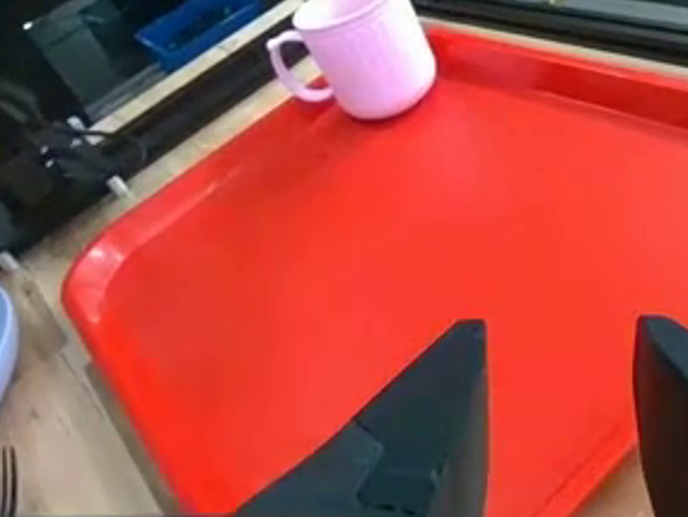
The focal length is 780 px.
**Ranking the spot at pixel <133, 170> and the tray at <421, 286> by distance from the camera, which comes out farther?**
The spot at pixel <133, 170>, it's more distant.

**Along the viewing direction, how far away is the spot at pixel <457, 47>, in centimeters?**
Somewhere near 62.0 cm.

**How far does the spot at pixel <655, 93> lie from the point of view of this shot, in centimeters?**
That's 45.4 cm.

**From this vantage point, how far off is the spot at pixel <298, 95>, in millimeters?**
654 mm, roughly.

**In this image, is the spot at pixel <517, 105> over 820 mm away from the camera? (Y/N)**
N

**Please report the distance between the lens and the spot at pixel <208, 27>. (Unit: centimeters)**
359.0 cm, roughly.

